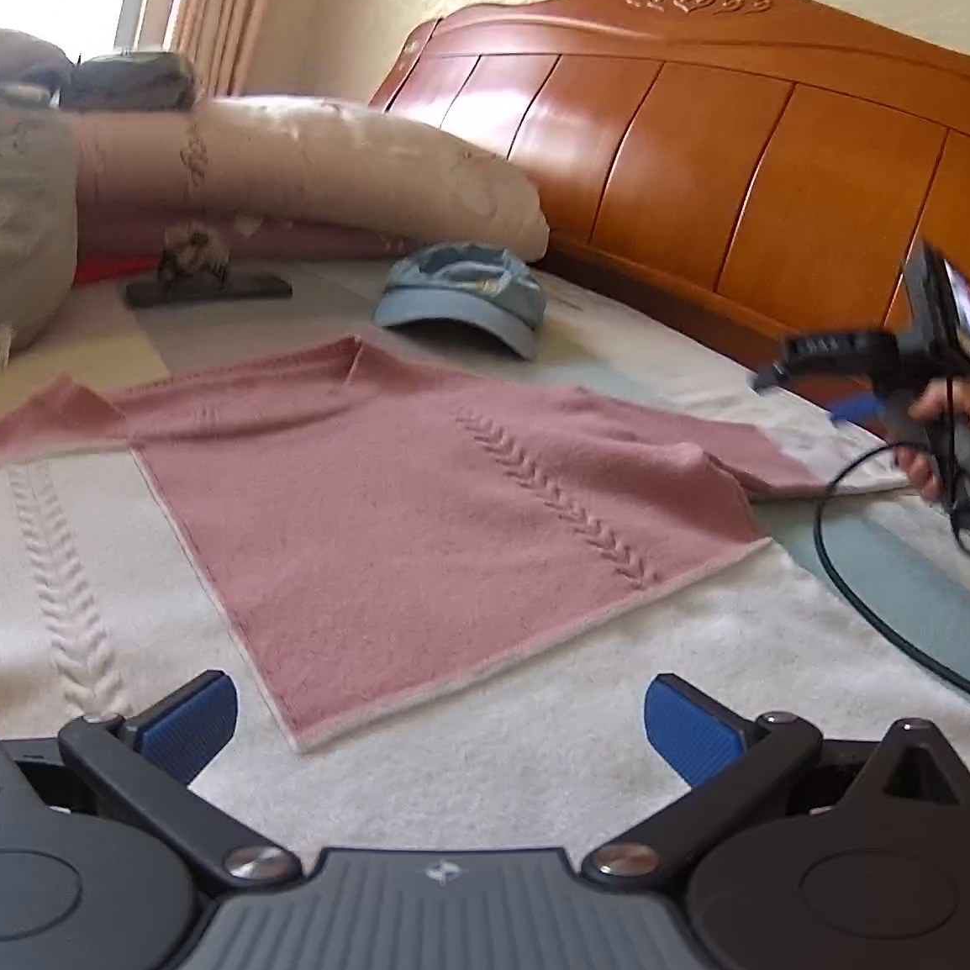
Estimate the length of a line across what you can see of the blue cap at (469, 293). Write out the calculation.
Actual span ≈ 16.1 cm
Edge pixels: (387, 275), (544, 311)
Span in pixels = √((544 - 387)² + (311 - 275)²) = 161 px
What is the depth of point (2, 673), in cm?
15.6
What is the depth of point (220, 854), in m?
0.059
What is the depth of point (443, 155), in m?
0.791
